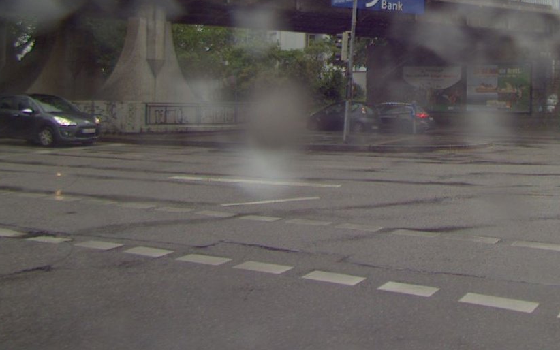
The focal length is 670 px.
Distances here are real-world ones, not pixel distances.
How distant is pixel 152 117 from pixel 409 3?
13.9 m

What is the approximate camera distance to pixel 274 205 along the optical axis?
30.7 ft

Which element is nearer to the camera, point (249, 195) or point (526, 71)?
point (249, 195)

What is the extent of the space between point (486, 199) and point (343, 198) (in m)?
2.05

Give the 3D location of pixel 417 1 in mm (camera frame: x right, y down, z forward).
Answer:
(6518, -7838, 30640)

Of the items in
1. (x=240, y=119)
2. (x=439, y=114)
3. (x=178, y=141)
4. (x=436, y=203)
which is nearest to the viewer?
(x=436, y=203)

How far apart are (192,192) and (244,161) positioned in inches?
186

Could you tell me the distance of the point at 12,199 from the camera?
399 inches

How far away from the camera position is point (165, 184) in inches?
454

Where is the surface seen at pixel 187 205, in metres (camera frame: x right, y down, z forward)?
(-1.21, 0.38, 9.33)

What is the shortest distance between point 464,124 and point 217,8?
13.9 meters

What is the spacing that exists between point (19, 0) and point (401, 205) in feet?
87.2

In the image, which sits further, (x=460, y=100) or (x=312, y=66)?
(x=312, y=66)

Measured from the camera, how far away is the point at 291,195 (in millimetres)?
10133

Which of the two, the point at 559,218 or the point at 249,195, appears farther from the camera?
the point at 249,195

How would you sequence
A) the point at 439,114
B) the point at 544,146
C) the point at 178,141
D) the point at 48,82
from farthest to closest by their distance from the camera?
the point at 439,114 > the point at 48,82 > the point at 178,141 > the point at 544,146

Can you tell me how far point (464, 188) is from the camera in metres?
10.7

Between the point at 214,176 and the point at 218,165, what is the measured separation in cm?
179

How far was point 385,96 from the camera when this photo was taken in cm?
4002

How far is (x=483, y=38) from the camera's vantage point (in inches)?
1439

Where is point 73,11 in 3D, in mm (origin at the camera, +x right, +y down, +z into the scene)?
(-8610, -6670, 28894)

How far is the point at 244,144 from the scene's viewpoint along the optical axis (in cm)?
2004

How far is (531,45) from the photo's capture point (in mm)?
35104
